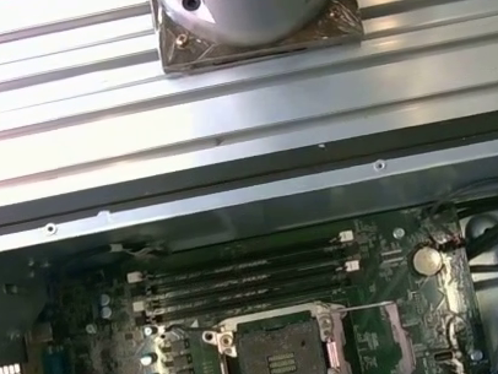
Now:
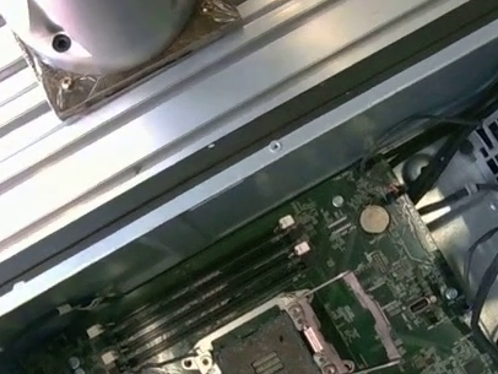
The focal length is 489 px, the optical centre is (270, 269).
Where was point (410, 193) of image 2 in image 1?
[468, 248]
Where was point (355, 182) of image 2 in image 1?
[420, 220]
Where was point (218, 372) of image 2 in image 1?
[234, 354]
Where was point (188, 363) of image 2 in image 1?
[209, 336]
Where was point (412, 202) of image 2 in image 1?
[467, 258]
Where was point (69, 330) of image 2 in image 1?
[109, 268]
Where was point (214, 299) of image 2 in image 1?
[252, 285]
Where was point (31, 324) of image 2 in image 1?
[83, 251]
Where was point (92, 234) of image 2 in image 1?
[186, 190]
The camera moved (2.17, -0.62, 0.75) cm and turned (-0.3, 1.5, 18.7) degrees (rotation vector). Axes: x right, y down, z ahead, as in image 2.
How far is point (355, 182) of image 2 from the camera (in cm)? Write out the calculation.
In image 1: (420, 220)
Lens distortion: small
Corrected for the turn = (420, 220) rotated by (0.3, -1.5, -18.7) degrees = (383, 175)
Parallax in x = 383 - 355 = 28 px
Pixels from centre = 383 - 270 = 113 px
Depth = (focal length * move right - pixels from centre * move ahead) / parallax = (489 * 2.17 - 113 * 0.75) / 28 = (1061.13 - 84.75) / 28 = 976.38 / 28 = 34.9 cm
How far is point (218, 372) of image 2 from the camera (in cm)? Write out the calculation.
In image 1: (234, 354)
Lens distortion: small
Corrected for the turn = (234, 354) rotated by (0.3, -1.5, -18.7) degrees = (250, 361)
Parallax in x = 250 - 218 = 32 px
Pixels from centre = 250 - 270 = -20 px
Depth = (focal length * move right - pixels from centre * move ahead) / parallax = (489 * 2.17 - (-20) * 0.75) / 32 = (1061.13 - (-15)) / 32 = 1076.13 / 32 = 33.6 cm
